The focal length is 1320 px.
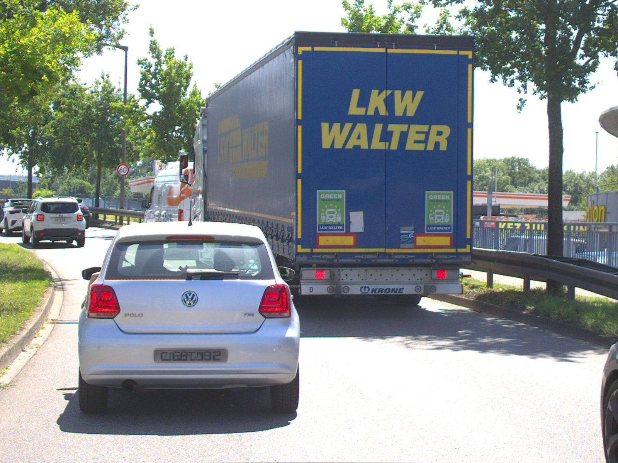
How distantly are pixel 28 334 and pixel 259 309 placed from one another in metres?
5.94

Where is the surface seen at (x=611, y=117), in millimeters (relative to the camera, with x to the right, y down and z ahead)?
(11027, -4159, 48338)

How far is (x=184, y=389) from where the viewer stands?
9370 mm

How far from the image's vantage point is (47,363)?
13.3 m

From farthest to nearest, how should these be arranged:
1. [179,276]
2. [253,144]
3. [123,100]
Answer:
1. [123,100]
2. [253,144]
3. [179,276]

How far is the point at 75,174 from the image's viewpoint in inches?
3016

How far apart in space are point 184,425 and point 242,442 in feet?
2.31

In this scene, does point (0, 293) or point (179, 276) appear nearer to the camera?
point (179, 276)

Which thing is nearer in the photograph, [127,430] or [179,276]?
[127,430]

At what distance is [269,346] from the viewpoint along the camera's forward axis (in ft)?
30.9

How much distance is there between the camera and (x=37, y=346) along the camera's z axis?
14.9m

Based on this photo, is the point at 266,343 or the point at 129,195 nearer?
the point at 266,343

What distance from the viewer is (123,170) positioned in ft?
203

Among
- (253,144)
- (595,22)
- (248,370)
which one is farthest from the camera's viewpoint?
(253,144)

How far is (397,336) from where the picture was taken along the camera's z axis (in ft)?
53.9

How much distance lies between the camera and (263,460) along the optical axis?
8.20 meters

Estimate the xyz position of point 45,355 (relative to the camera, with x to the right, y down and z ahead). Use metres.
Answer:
(-2.79, 1.31, 14.01)

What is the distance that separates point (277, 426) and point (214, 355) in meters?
0.71

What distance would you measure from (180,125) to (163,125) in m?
0.80

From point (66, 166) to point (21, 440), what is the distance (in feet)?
225

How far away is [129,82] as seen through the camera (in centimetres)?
6668

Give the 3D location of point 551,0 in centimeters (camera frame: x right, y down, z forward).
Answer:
(351, -332, 1918)

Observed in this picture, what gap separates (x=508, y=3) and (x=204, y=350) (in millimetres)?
12659
